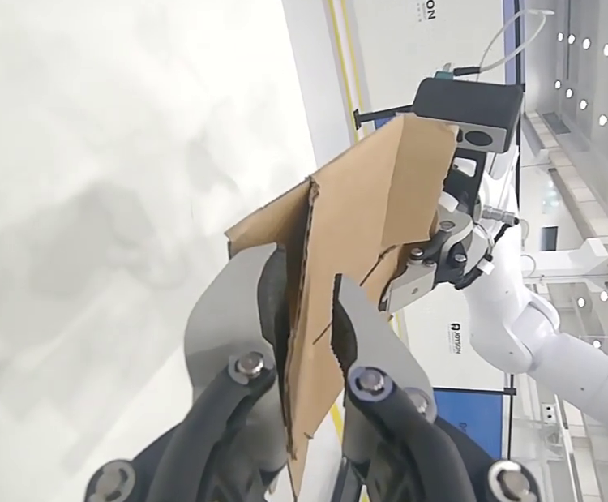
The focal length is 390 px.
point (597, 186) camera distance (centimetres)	585.2
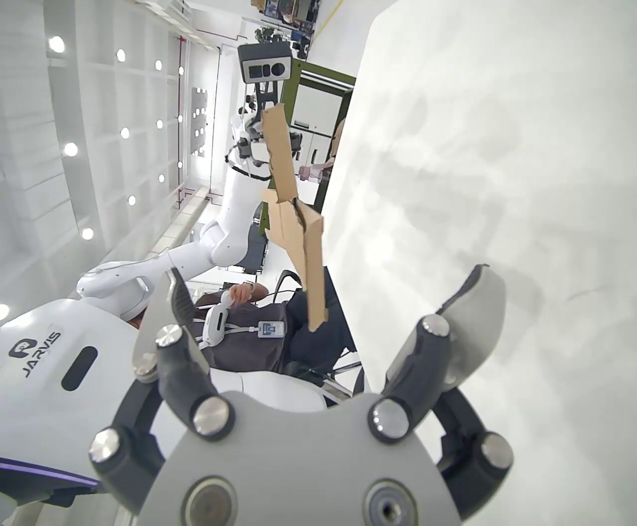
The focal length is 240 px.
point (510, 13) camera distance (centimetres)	20.2
